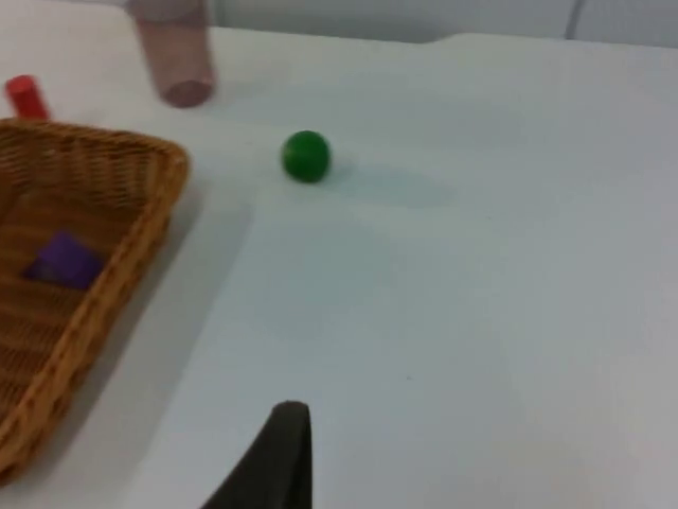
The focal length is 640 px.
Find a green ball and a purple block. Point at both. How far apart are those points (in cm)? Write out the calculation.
Green ball: at (307, 156), depth ≈ 56.0 cm
Purple block: at (65, 262), depth ≈ 49.6 cm
Difference in the image plane ≈ 20.4 cm
Depth difference = 56.0 - 49.6 = 6.4 cm
Total distance = sqrt(difference in the image plane^2 + depth difference^2) = sqrt(20.4^2 + 6.4^2) = 21.4 cm
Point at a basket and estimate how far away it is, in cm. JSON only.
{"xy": [104, 186], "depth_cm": 56.3}
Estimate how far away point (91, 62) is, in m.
0.74
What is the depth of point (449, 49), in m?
0.73
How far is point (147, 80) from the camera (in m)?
0.71
